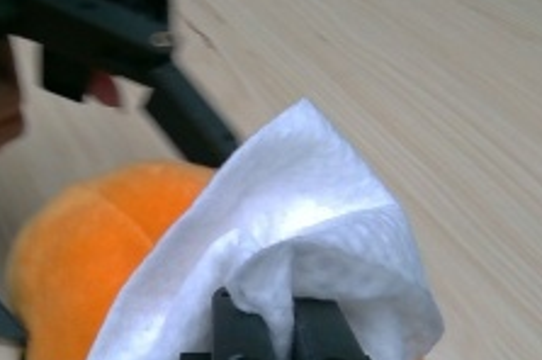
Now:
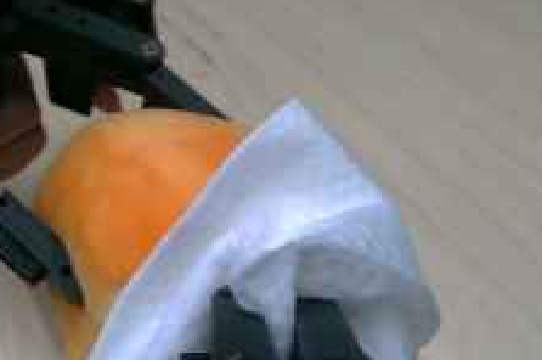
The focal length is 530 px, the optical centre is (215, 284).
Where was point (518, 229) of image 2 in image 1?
[522, 235]
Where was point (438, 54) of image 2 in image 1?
[442, 51]
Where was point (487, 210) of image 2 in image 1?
[491, 213]
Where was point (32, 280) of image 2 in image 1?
moved
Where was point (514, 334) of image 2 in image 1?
[517, 341]
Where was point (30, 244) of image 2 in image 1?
moved
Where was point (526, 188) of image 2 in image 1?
[529, 193]
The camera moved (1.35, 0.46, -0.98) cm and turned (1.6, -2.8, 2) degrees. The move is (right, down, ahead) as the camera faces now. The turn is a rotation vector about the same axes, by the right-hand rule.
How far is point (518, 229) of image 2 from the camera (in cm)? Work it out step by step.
In image 1: (522, 235)
Lens distortion: small
Without the rotation = (522, 235) rotated by (-1.6, 2.8, -2) degrees = (555, 237)
Shift in x = 555 - 518 = 37 px
Pixels from centre = 555 - 215 = 340 px
Depth = (focal length · move right - pixels from centre · move ahead) / shift = (530 · 1.35 - 340 · (-0.98)) / 37 = (715.5 - (-333.2)) / 37 = 1048.7 / 37 = 28.3 cm
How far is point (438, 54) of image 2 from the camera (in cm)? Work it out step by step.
In image 1: (442, 51)
Lens distortion: small
Without the rotation = (442, 51) rotated by (-1.6, 2.8, -2) degrees = (462, 55)
Shift in x = 462 - 438 = 24 px
Pixels from centre = 462 - 215 = 247 px
Depth = (focal length · move right - pixels from centre · move ahead) / shift = (530 · 1.35 - 247 · (-0.98)) / 24 = (715.5 - (-242.06)) / 24 = 957.56 / 24 = 39.9 cm
